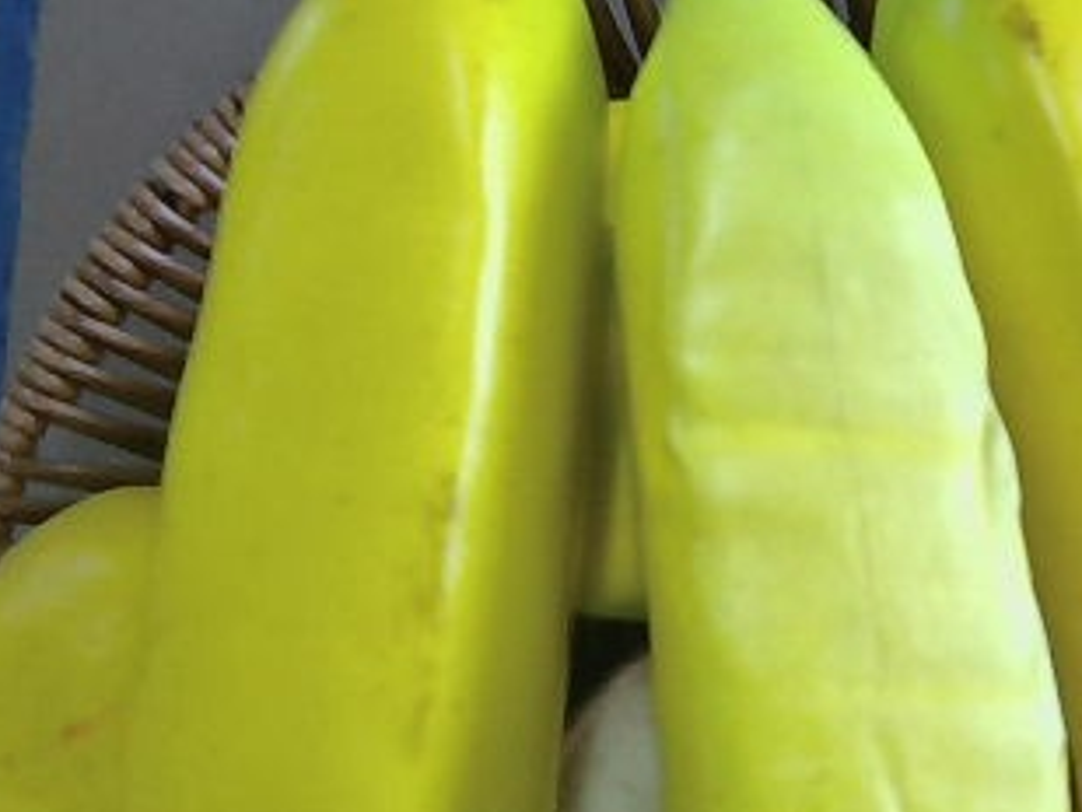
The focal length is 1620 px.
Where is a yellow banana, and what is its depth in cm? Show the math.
Pixel: (348, 701)
Edges: (155, 554), (571, 567)
Apparent size = √((571 - 155)² + (567 - 554)²) = 416 px
True size ≈ 4.1 cm
Distance from the camera = focal length · true size / apparent size = 1620 · 4.1 / 416 = 16.0 cm
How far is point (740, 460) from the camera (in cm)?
14.4
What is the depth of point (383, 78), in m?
0.163
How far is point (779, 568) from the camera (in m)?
0.142
